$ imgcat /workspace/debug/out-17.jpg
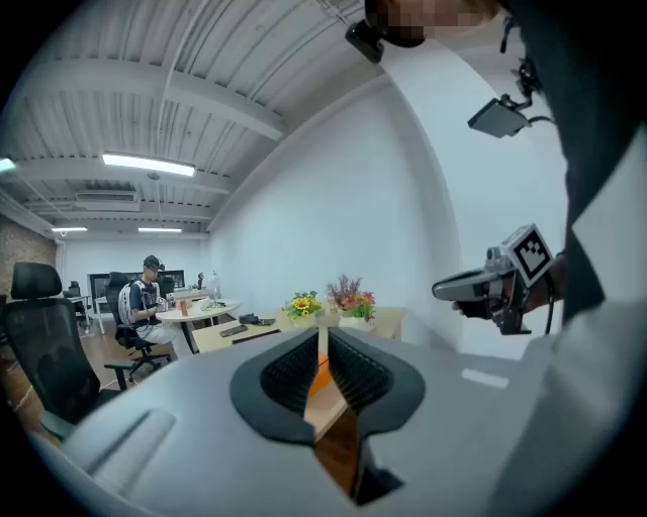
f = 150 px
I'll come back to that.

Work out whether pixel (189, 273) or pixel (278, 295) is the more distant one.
Pixel (189, 273)
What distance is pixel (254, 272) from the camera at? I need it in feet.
7.6 feet
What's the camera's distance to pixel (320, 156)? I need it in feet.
4.5 feet
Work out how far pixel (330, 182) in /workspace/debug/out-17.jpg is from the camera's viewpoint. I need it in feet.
4.4 feet
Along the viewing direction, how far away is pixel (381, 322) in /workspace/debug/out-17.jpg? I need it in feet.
2.5 feet
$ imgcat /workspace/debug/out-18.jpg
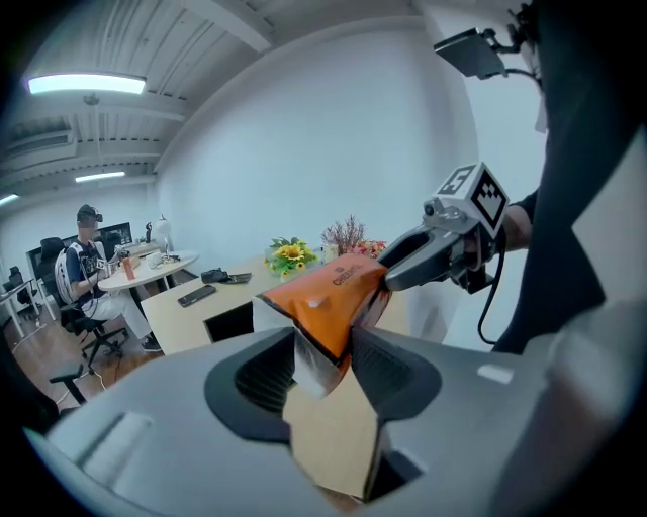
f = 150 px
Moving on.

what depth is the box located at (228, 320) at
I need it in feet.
1.1 feet
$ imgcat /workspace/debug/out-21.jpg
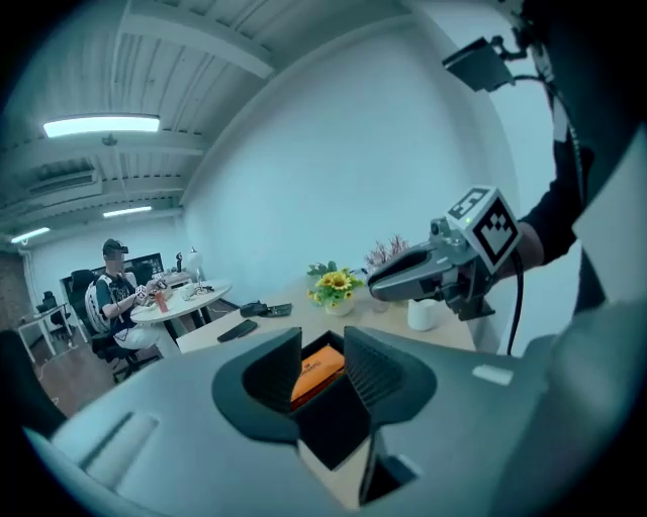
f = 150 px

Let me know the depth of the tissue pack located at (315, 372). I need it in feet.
0.9 feet
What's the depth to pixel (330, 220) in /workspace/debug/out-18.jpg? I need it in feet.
3.6 feet
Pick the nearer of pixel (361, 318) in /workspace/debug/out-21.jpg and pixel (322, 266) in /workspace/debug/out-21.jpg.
Pixel (361, 318) in /workspace/debug/out-21.jpg
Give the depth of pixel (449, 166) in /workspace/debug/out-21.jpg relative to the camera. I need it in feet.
2.1 feet
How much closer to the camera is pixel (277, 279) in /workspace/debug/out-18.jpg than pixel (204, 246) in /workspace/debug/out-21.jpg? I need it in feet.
6.7 feet
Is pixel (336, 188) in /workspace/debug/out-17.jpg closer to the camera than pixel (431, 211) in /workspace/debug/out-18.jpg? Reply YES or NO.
NO
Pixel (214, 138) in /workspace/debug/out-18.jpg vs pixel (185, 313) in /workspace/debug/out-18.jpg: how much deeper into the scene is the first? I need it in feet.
3.0 feet
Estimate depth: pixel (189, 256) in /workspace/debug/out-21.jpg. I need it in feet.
3.4 feet
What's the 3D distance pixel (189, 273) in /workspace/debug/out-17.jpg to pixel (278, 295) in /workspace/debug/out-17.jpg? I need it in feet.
14.4 feet
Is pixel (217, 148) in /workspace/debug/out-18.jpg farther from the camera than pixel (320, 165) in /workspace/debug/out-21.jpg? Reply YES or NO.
YES
